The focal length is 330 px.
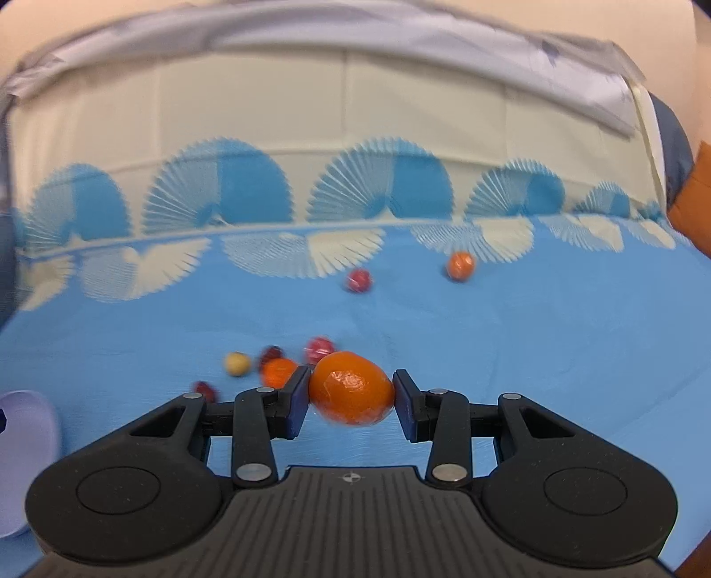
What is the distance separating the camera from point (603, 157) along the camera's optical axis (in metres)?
0.604

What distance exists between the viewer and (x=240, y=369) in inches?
12.50

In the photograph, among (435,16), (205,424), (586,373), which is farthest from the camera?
(435,16)

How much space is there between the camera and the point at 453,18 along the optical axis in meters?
0.446

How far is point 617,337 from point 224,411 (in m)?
0.481

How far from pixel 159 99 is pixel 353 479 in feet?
2.022

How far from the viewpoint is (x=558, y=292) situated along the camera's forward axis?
17.09 inches

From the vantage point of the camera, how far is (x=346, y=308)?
0.408m

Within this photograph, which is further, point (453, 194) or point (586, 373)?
point (453, 194)

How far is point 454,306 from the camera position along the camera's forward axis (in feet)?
1.344

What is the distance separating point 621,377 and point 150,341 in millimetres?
583

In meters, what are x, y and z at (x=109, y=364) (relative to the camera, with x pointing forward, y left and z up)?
(0.323, 0.301, -0.082)

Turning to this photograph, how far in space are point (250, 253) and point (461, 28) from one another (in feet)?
1.890

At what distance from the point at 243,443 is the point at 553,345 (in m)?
0.389

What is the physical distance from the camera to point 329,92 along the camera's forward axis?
483 mm

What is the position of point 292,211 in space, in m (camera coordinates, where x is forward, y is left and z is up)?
(0.561, 0.107, 0.150)

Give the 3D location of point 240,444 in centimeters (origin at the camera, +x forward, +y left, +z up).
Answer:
(6.7, 2.6, -3.3)

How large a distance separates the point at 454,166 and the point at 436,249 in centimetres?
18.6

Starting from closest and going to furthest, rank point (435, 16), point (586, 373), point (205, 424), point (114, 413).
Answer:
point (205, 424), point (114, 413), point (586, 373), point (435, 16)

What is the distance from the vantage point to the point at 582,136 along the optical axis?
576mm

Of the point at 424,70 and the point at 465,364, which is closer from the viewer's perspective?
the point at 465,364

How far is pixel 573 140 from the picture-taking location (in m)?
0.578

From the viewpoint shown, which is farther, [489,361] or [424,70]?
[424,70]
